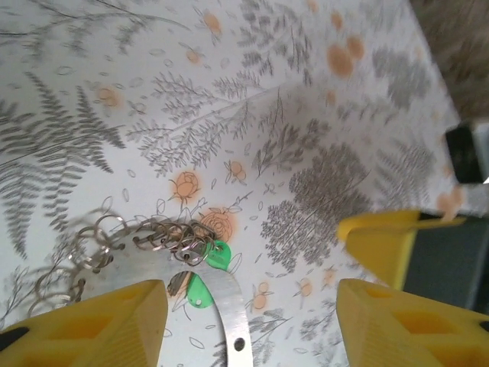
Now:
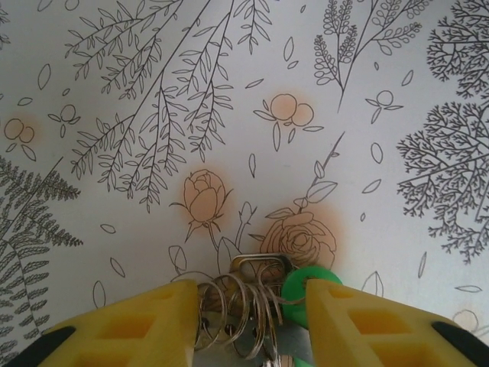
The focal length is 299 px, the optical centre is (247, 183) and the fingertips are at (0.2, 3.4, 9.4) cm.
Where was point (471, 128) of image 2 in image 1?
[292, 214]
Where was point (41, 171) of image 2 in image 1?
[108, 124]
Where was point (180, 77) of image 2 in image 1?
[201, 129]
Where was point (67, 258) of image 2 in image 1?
[98, 176]
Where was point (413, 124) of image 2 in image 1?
[276, 202]
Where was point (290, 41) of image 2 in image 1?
[249, 144]
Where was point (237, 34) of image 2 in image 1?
[231, 128]
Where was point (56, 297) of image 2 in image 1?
[79, 192]
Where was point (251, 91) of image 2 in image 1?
[226, 153]
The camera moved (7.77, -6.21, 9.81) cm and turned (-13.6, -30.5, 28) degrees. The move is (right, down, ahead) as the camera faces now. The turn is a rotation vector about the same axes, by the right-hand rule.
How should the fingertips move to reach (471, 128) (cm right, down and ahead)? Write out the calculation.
In image 1: (292, 214)
Lens distortion: small
Without the rotation = (292, 214) rotated by (13.6, 30.5, -28) degrees = (478, 63)
Disparity in y = 63 − 128 = -65 px
Pixels from centre = 63 − 183 = -120 px
Depth = (focal length × move down − pixels from centre × move ahead) / disparity = (299 × (-6.21) − (-120) × 9.81) / (-65) = (-1856.79 − (-1177.2)) / (-65) = -679.59 / (-65) = 10.5 cm
Right of the camera ≈ 8.0 cm
Down from the camera ≈ -2.0 cm
Offset = (right, down, depth) − fingertips = (8.0, -2.0, 10.5) − (0.2, 3.4, 9.4) = (7.8, -5.4, 1.1) cm
Between the fingers? no
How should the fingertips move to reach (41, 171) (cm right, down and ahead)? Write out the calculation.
In image 1: (108, 124)
Lens distortion: small
Without the rotation = (108, 124) rotated by (13.6, 30.5, -28) degrees = (241, 91)
Disparity in x = 241 − 41 = 200 px
Pixels from centre = 241 − 247 = -6 px
Depth = (focal length × move right − pixels from centre × move ahead) / disparity = (299 × 7.77 − (-6) × 9.81) / 200 = (2323.23 − (-58.86)) / 200 = 2382.09 / 200 = 11.9 cm
Right of the camera = (x − centre x) × depth / focal length = (41 − 247) × 11.9 / 299 = -8.2 cm
Down from the camera = (y − centre y) × depth / focal length = (171 − 183) × 11.9 / 299 = -0.5 cm
Offset = (right, down, depth) − fingertips = (-8.2, -0.5, 11.9) − (0.2, 3.4, 9.4) = (-8.4, -3.9, 2.5) cm
Between the fingers? no
